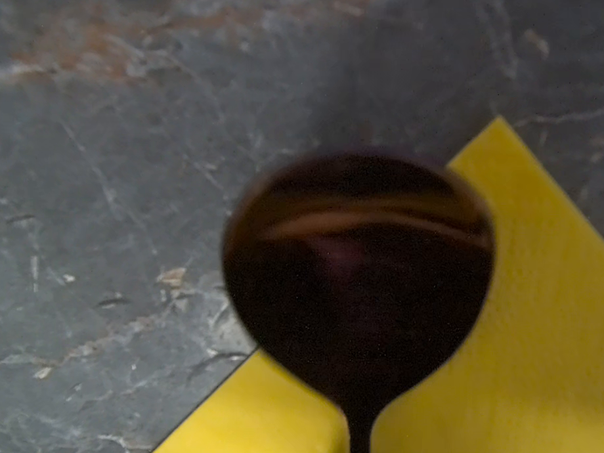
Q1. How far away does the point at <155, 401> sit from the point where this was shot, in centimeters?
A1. about 10.5 cm

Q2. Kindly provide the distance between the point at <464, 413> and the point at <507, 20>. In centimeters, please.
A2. about 6.5 cm

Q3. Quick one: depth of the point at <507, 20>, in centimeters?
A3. about 6.0 cm

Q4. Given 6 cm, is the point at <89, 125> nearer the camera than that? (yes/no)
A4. no

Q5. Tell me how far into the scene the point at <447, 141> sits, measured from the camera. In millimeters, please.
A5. about 67 mm

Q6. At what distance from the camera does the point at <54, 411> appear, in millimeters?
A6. about 116 mm

